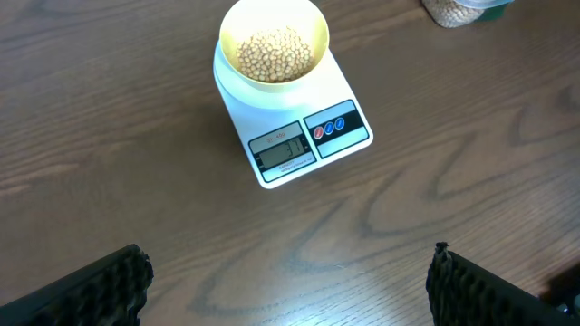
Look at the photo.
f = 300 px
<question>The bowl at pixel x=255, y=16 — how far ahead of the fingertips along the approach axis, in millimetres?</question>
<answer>314</answer>
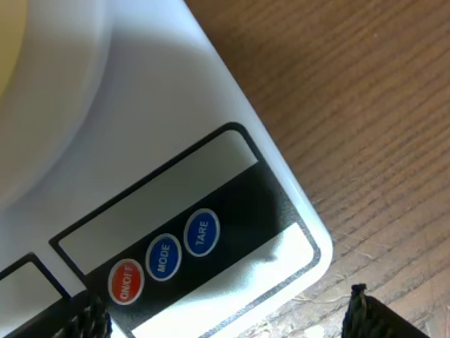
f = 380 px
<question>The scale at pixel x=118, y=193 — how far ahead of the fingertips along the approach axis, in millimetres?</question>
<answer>30</answer>
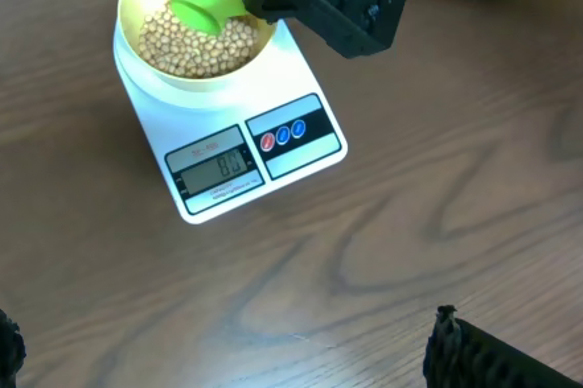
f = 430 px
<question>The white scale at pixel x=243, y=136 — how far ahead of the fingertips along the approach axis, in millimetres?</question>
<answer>269</answer>
